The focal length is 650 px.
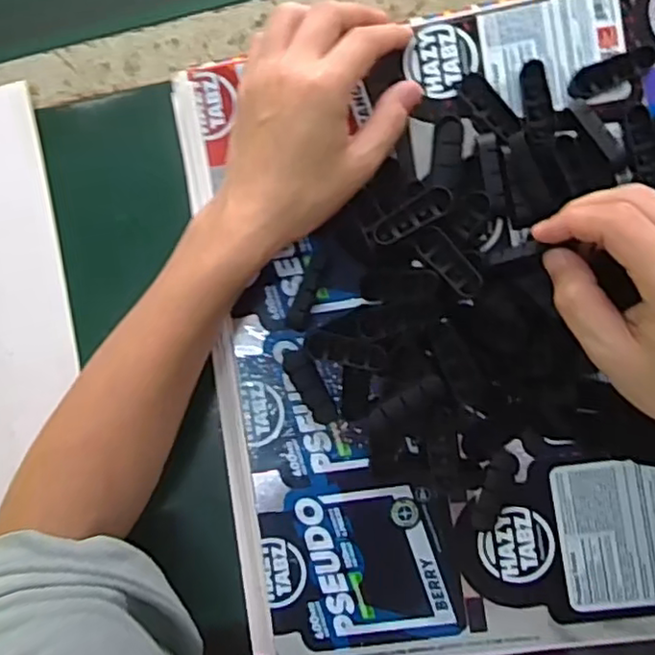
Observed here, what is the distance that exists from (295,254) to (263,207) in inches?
2.15

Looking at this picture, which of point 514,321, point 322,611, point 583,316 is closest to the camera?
point 583,316

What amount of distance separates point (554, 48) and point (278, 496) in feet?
1.026

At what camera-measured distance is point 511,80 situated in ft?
1.255

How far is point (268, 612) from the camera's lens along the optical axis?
40.1 cm

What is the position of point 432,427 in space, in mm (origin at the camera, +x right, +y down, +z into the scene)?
(59, 56, 365)

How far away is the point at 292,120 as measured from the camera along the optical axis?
34.4 cm

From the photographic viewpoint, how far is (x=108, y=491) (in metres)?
0.362

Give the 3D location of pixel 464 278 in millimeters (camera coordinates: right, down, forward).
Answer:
(75, -26, 354)

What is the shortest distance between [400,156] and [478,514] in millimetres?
217

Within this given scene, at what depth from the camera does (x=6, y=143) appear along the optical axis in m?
0.427

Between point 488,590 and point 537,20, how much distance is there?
0.335m

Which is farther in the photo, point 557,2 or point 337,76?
point 557,2

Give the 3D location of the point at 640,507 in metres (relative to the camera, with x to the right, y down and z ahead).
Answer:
(0.179, 0.103, 0.373)

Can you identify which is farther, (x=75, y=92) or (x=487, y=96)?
(x=75, y=92)

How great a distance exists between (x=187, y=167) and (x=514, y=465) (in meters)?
0.269

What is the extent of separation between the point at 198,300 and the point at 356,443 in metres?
0.129

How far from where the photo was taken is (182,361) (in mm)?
368

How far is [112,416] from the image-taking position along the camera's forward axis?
0.359 m

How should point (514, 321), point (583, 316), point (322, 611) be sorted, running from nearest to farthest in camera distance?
point (583, 316) → point (514, 321) → point (322, 611)

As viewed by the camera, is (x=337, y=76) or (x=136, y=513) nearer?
(x=337, y=76)

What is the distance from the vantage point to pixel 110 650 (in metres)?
0.320

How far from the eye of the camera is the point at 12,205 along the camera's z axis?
43.4cm
